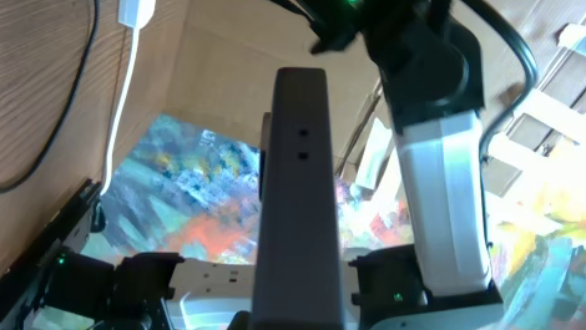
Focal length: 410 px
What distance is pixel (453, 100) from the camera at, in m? Approximately 0.270 m.
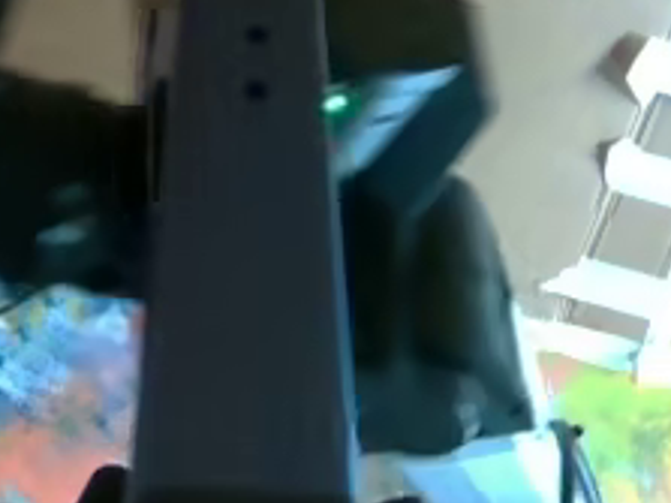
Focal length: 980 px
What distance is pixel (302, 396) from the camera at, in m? Approximately 0.073 m.
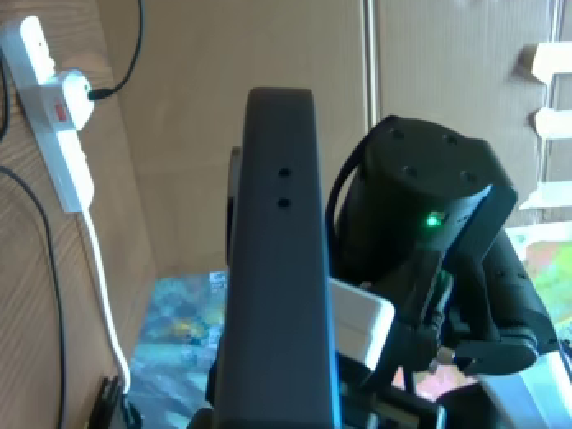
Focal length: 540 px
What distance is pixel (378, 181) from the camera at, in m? Approximately 0.242 m.
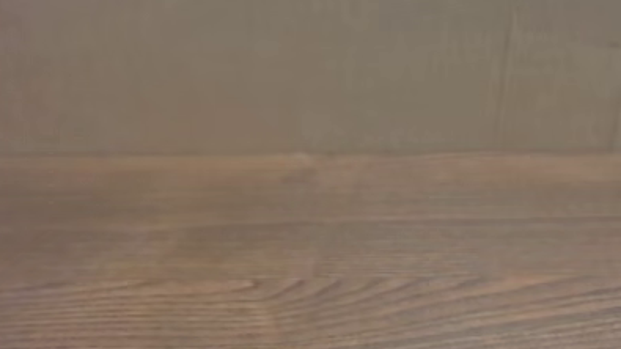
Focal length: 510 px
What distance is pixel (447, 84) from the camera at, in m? Approximately 0.585 m.
